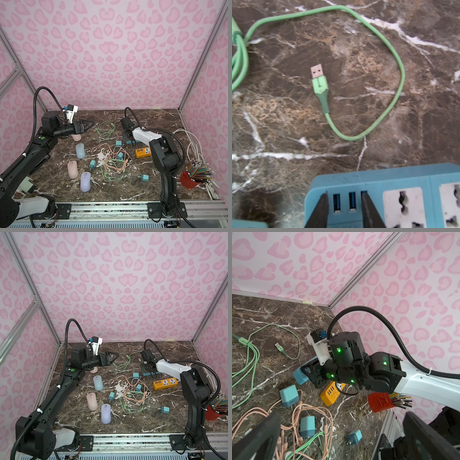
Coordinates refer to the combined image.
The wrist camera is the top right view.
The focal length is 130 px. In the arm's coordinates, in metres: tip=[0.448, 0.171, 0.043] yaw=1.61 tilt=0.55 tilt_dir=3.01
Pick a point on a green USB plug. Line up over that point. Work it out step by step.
Green USB plug: at (318, 79)
Going straight down, the gripper lands at: (345, 187)
Gap right in the picture ~ -0.026 m
Gap up in the picture ~ 0.087 m
Picture right, in the arm's axes = (cos(yaw), sin(yaw)) = (cos(1.61), sin(1.61)) = (-0.039, 0.999)
Picture up, in the arm's axes = (-sin(yaw), cos(yaw)) = (-0.999, -0.039)
Move = gap right * picture right + gap up * picture up = -0.026 * (-0.039, 0.999) + 0.087 * (-0.999, -0.039) = (-0.086, -0.029) m
Target = tip + move = (0.448, 0.171) + (-0.086, -0.029) = (0.362, 0.142) m
Distance to move = sqrt((-0.086)**2 + (-0.029)**2) = 0.091 m
Lined up before moving (within 0.02 m)? 0.091 >= 0.02, so no
